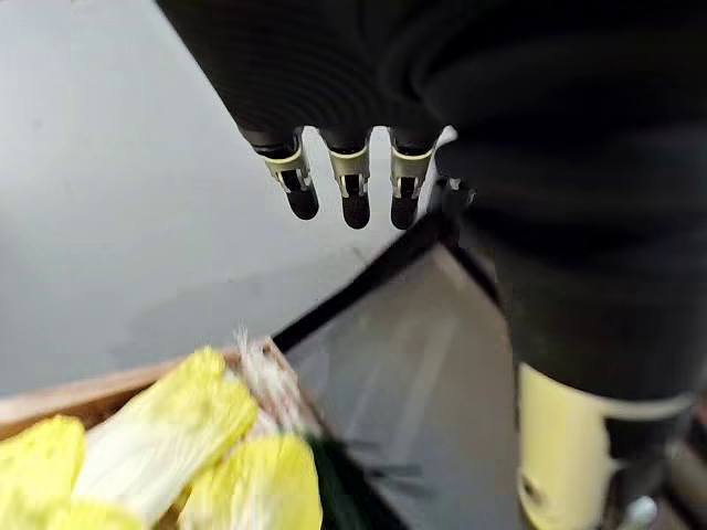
Estimate the distance from the camera to the point at (514, 295). (Unit: metres)
Answer: 0.072
Estimate the distance from the camera to the point at (640, 483). (Unit: metres)
Answer: 0.078
Estimate the distance from the camera to the point at (266, 71). (Unit: metres)
Answer: 0.068
Estimate the distance from the camera to the point at (660, 135). (Unit: metres)
Answer: 0.048
Estimate the distance from the camera to the point at (583, 424). (Unit: metres)
Answer: 0.071
Estimate the distance from the camera to the point at (379, 64). (Unit: metres)
Answer: 0.062
what's the real distance the point at (266, 71) to the point at (514, 295)
(Unit: metres)
Answer: 0.070
How far away from the viewer does the point at (592, 44) sit (metres)?
Answer: 0.045
